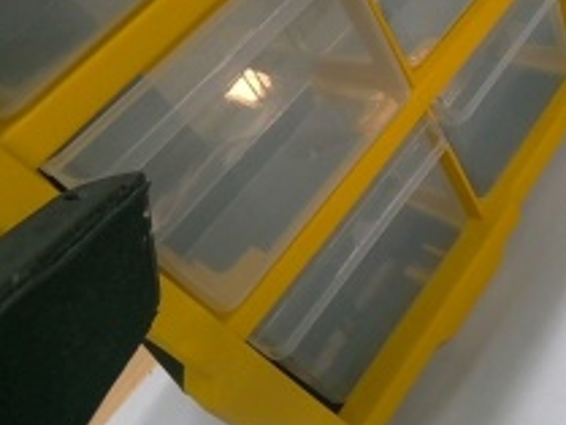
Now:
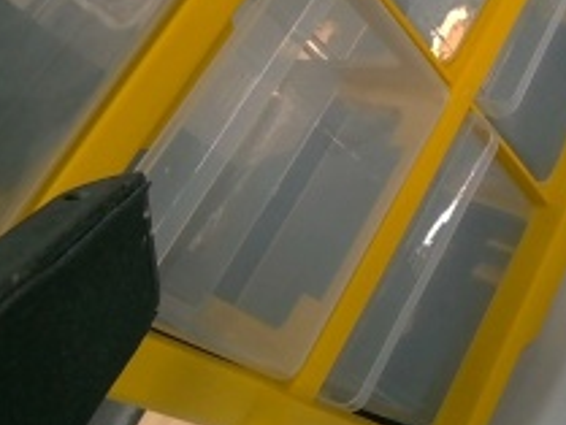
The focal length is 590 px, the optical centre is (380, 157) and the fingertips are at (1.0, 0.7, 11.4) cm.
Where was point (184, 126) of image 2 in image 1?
[156, 85]
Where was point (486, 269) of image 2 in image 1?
[417, 268]
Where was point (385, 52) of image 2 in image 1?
[361, 50]
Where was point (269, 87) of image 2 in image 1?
[243, 63]
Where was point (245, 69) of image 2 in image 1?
[224, 42]
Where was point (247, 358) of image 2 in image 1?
[194, 284]
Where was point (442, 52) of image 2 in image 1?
[411, 60]
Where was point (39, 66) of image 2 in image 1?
[44, 2]
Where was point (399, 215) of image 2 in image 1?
[349, 189]
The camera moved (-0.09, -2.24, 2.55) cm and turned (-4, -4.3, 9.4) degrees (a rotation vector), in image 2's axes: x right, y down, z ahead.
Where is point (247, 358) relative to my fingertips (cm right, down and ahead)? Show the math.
Match in image 1: (194, 284)
Lens distortion: small
Corrected for the turn = (194, 284) rotated by (4, 4.3, -9.4) degrees = (263, 264)
Parallax in y = 264 − 358 = -94 px
Pixels from centre = 264 − 157 = 107 px
Depth = (focal length × move down − pixels from centre × move ahead) / parallax = (590 × (-2.24) − 107 × 2.55) / (-94) = (-1321.6 − 272.85) / (-94) = -1594.45 / (-94) = 17.0 cm
Right of the camera = (x − centre x) × depth / focal length = (247 − 380) × 17.0 / 590 = -3.8 cm
Down from the camera = (y − centre y) × depth / focal length = (358 − 157) × 17.0 / 590 = 5.8 cm
Offset = (right, down, depth) − fingertips = (-3.8, 5.8, 17.0) − (1.0, 0.7, 11.4) = (-4.8, 5.1, 5.6) cm
Between the fingers? no
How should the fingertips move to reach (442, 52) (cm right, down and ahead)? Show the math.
Match in image 1: (411, 60)
Lens distortion: small
Corrected for the turn = (411, 60) rotated by (4, 4.3, -9.4) degrees = (436, 9)
Parallax in y = 9 − 52 = -43 px
Pixels from centre = 9 − 157 = -148 px
Depth = (focal length × move down − pixels from centre × move ahead) / parallax = (590 × (-2.24) − (-148) × 2.55) / (-43) = (-1321.6 − (-377.4)) / (-43) = -944.2 / (-43) = 22.0 cm
Right of the camera = (x − centre x) × depth / focal length = (442 − 380) × 22.0 / 590 = 2.3 cm
Down from the camera = (y − centre y) × depth / focal length = (52 − 157) × 22.0 / 590 = -3.9 cm
Offset = (right, down, depth) − fingertips = (2.3, -3.9, 22.0) − (1.0, 0.7, 11.4) = (1.3, -4.6, 10.6) cm
Between the fingers? no
